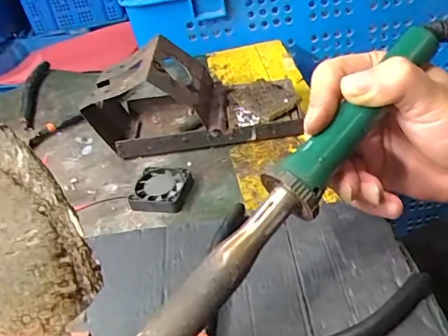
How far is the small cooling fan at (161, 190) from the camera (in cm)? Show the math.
Edge pixels: (134, 189), (191, 188)
Actual span ≈ 4.4 cm
Span in the image = √((191 - 134)² + (189 - 188)²) = 57 px
Focal length ≈ 480 px
Depth = focal length × actual span / span in the image = 480 × 4.4 / 57 = 37.1 cm
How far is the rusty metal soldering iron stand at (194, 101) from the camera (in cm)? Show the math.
Edge pixels: (80, 112), (291, 82)
Actual span ≈ 18.5 cm
Span in the image = √((291 - 80)² + (112 - 82)²) = 213 px
Depth = focal length × actual span / span in the image = 480 × 18.5 / 213 = 41.7 cm
